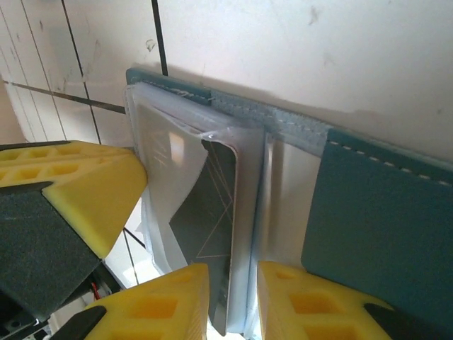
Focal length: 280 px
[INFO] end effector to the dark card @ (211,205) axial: 1.0 centimeters
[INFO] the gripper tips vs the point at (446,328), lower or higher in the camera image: higher
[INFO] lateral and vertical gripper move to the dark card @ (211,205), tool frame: left by 0.7 centimeters, then up by 2.1 centimeters
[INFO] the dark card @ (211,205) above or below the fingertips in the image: above
